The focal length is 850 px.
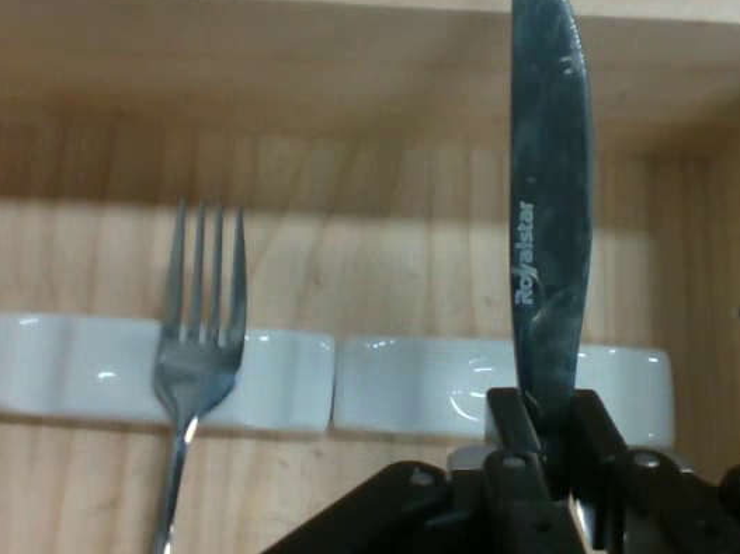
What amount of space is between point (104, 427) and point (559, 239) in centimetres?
17.2

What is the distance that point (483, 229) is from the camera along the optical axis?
0.29 meters

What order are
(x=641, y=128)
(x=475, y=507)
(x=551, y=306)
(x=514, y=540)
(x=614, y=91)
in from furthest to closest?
(x=641, y=128)
(x=614, y=91)
(x=551, y=306)
(x=475, y=507)
(x=514, y=540)

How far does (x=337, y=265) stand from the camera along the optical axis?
0.29 meters

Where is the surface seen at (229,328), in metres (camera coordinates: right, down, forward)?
(-0.045, 0.017, 0.277)

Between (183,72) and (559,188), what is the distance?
0.14m

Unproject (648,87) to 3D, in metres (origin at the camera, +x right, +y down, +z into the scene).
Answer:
(0.083, -0.057, 0.252)

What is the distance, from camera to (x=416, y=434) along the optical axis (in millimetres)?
271

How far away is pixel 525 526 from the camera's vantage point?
111 millimetres

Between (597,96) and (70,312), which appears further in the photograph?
(70,312)

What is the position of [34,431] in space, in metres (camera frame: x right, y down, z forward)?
(-0.107, 0.049, 0.278)

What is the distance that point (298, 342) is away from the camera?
0.28 m

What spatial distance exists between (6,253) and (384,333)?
0.426 ft

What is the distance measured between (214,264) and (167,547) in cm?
9.0

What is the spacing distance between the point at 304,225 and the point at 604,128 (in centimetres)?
10.6

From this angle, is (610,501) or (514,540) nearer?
(514,540)

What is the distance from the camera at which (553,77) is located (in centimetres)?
17.2

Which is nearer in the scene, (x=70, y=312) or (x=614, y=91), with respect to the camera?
(x=614, y=91)

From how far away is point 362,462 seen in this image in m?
0.28

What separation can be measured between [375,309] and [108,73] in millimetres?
112

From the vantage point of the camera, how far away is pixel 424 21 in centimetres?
22.5

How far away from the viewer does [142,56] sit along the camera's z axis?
0.832ft

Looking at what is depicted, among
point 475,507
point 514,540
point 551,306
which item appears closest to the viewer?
point 514,540
